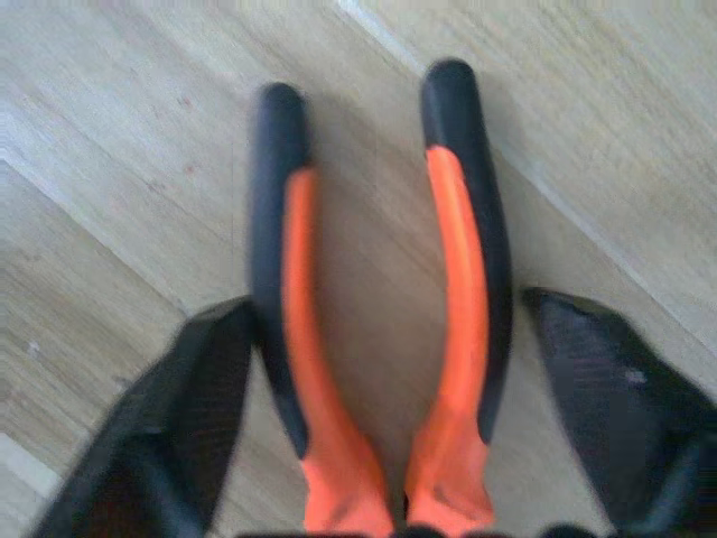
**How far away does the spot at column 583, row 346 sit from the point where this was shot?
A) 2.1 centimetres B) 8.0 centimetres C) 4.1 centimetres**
B)

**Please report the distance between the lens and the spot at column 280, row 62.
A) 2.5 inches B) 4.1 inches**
B)

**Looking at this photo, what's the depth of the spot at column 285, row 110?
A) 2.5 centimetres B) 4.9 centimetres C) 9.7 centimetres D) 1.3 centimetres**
C)

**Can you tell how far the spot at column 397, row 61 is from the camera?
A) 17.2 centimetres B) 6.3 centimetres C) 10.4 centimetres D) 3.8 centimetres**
C)

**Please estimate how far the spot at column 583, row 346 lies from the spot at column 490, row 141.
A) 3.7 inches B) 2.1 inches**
B)

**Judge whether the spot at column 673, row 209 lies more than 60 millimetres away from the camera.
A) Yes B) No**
A)

